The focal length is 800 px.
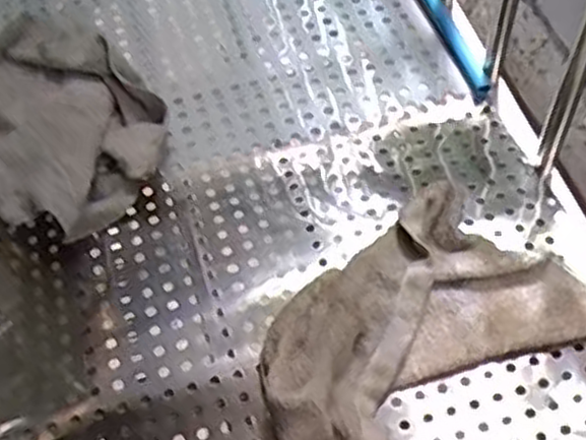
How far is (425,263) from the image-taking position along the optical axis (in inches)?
24.55

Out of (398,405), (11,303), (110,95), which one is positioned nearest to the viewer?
(398,405)

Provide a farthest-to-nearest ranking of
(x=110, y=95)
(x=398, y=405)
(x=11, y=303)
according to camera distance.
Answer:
(x=110, y=95) > (x=11, y=303) > (x=398, y=405)

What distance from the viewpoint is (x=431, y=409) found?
0.593m

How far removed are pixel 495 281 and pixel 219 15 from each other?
1.396 feet

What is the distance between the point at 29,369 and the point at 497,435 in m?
0.361

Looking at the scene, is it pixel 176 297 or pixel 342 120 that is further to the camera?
pixel 342 120

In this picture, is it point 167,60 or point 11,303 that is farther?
point 167,60

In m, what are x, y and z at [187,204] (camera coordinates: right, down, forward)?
(-0.095, -0.014, 0.718)

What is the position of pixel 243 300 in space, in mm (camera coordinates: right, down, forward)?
(-40, 65, 646)

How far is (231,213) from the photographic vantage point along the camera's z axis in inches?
27.36

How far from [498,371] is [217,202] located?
0.279m

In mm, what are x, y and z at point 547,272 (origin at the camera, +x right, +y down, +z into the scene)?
(199, 41, 627)

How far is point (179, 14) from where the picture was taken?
86.1 centimetres

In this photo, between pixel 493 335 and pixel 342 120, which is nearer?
pixel 493 335

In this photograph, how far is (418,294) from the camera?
2.014ft

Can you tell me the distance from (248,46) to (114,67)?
0.474ft

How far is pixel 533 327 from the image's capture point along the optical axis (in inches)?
23.85

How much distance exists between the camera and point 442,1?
822 millimetres

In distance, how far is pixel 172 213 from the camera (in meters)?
0.710

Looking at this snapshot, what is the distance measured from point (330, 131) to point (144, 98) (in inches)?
7.00

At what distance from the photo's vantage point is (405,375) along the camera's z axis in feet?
1.955

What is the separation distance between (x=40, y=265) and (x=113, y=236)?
0.066 metres
